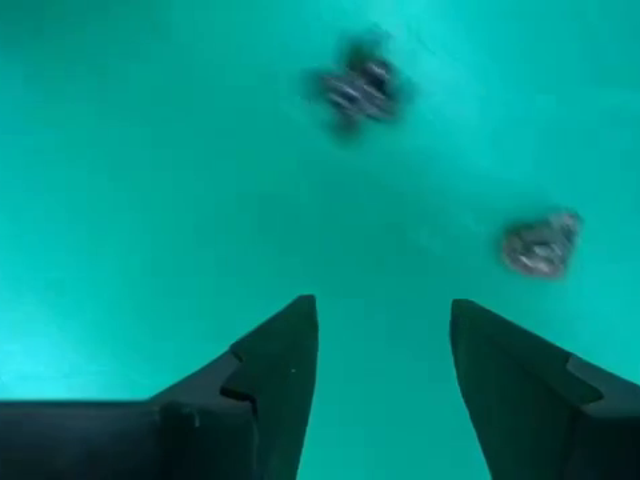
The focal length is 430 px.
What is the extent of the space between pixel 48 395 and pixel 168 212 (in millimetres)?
90

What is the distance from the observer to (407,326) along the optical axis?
13.8 cm

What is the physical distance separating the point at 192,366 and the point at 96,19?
120mm

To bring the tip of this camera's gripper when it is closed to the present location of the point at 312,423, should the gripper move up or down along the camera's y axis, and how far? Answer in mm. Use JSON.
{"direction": "down", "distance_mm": 45}

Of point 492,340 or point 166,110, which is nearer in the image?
point 492,340

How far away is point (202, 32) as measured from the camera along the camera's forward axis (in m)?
0.138

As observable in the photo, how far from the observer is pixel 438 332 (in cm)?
13.6

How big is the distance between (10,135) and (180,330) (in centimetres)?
9.0

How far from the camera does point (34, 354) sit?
169 mm

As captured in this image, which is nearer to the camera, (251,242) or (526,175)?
(526,175)

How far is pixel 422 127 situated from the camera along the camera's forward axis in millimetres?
128

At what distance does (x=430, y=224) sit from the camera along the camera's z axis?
13.2 cm

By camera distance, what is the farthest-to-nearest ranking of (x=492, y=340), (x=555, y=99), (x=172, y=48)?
(x=172, y=48) → (x=555, y=99) → (x=492, y=340)

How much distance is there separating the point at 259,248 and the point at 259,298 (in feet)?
0.055

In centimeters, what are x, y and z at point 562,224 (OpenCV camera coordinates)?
(7.0, -0.4, 11.9)

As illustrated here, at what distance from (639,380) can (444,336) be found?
0.061 metres

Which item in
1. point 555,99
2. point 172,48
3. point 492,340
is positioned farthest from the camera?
point 172,48

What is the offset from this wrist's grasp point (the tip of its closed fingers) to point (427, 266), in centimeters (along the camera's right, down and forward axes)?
(1.6, -1.1, 2.5)

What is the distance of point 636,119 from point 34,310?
0.689ft

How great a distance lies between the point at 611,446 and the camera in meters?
0.048

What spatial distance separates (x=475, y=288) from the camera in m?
0.131

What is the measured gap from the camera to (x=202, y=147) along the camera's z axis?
0.144 metres

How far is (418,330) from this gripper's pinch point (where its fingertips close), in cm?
3.4

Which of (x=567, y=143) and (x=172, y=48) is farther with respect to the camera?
(x=172, y=48)

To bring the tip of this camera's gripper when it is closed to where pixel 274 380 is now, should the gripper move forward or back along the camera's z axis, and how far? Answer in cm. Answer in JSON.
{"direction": "back", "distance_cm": 4.2}

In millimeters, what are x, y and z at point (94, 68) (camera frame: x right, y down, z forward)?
(-74, -57, 147)

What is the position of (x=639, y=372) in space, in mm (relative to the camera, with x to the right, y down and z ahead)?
(98, 41, 125)
